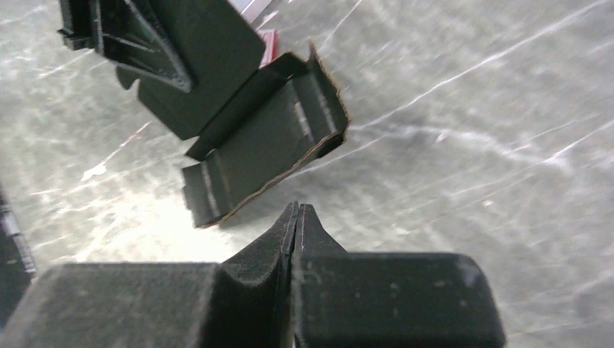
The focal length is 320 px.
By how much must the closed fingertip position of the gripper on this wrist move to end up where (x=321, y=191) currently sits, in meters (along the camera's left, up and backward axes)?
(-0.015, -0.001, -0.181)

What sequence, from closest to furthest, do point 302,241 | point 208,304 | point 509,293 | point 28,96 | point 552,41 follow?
point 208,304 < point 302,241 < point 509,293 < point 552,41 < point 28,96

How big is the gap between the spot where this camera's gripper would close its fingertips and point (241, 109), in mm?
176

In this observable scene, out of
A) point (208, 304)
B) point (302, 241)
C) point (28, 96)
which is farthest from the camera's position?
point (28, 96)

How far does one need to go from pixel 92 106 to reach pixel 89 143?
0.054m

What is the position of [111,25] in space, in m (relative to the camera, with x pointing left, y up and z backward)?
(0.167, 0.122, -0.259)

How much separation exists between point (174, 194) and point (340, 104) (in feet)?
0.788

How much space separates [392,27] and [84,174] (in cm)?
42.2

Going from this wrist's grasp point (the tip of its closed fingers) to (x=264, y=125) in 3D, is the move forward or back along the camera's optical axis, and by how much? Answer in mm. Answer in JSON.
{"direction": "forward", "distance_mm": 138}

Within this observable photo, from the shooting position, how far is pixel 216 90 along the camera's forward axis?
282mm

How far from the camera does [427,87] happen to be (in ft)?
1.104

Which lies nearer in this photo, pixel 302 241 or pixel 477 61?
pixel 302 241

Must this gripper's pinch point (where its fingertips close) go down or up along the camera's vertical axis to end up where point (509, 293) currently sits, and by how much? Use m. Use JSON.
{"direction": "down", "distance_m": 0.088}

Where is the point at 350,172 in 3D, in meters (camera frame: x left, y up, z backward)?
(-0.040, 0.000, -0.329)

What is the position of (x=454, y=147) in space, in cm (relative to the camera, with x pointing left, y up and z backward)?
(-14.2, 2.5, -31.5)

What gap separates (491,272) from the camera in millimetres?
281

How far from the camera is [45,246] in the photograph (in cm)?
38.1

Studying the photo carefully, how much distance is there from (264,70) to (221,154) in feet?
0.373

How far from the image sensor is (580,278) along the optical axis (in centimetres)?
26.6

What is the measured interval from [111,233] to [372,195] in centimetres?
30.5

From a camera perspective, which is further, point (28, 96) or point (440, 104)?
point (28, 96)

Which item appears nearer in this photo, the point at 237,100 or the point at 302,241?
the point at 302,241

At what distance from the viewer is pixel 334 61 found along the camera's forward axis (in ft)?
1.205

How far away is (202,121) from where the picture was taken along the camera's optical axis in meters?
0.309

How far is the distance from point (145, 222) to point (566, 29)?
0.503 meters

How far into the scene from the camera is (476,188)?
0.989 feet

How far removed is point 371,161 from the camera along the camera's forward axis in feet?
1.076
